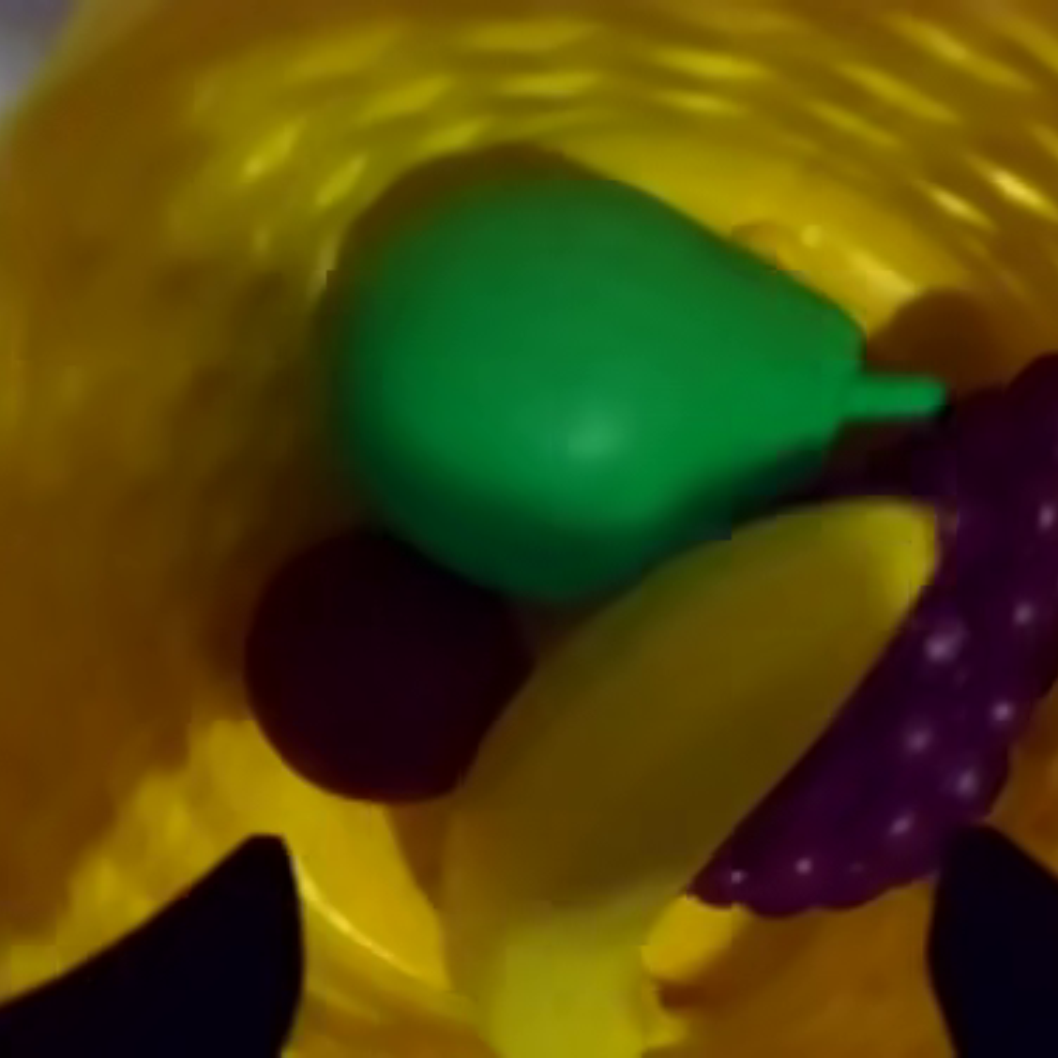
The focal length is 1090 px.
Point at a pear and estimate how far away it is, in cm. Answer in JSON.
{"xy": [566, 381], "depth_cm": 15.4}
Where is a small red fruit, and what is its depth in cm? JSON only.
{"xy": [372, 662], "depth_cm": 18.3}
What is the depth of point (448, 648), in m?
0.186
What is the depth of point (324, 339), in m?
0.175
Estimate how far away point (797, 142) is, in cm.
17.1
